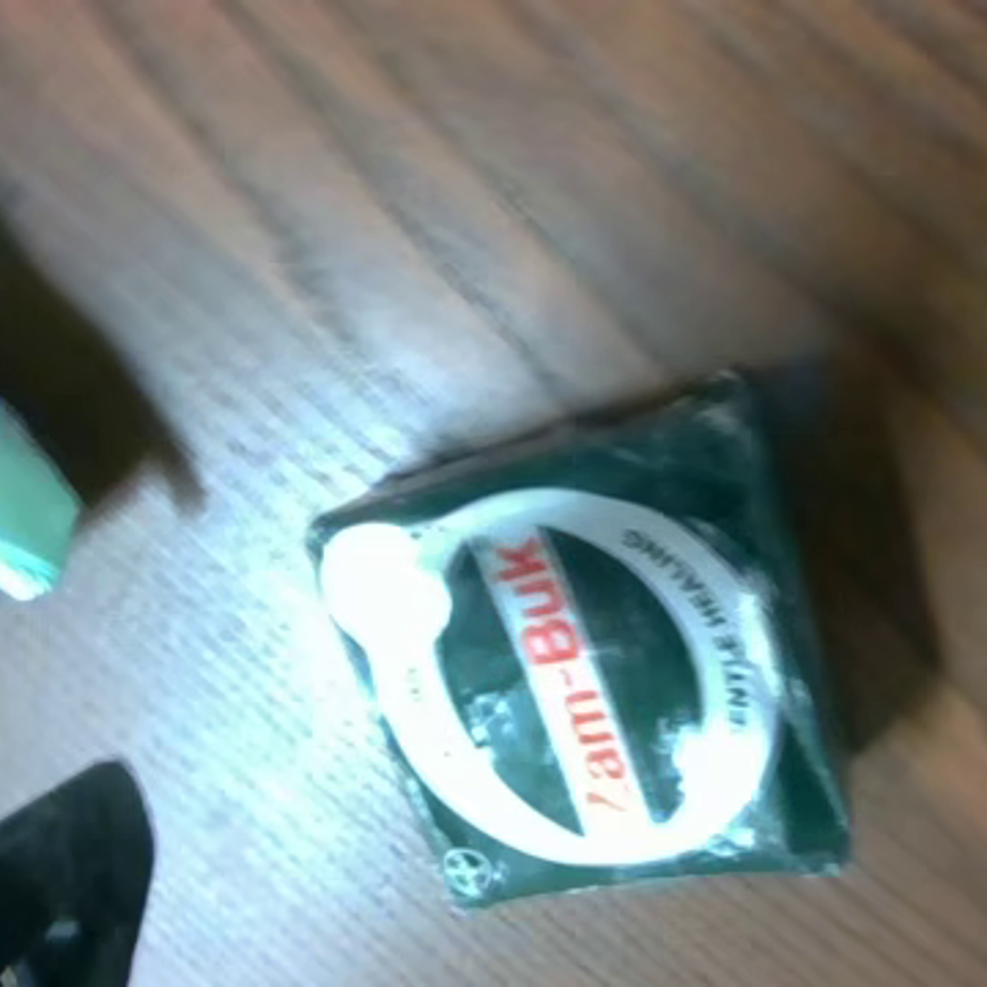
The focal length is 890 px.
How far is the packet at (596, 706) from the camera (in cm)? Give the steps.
Real span ≈ 6.2 cm
Edges: (524, 448), (644, 878)
Span in pixels = √((644 − 524)² + (878 − 448)²) = 446 px
Depth = focal length × real span ÷ span in pixels = 890 × 6.2 ÷ 446 = 12.4 cm
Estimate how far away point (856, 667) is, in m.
0.134
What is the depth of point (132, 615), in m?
0.166
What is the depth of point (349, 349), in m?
0.141
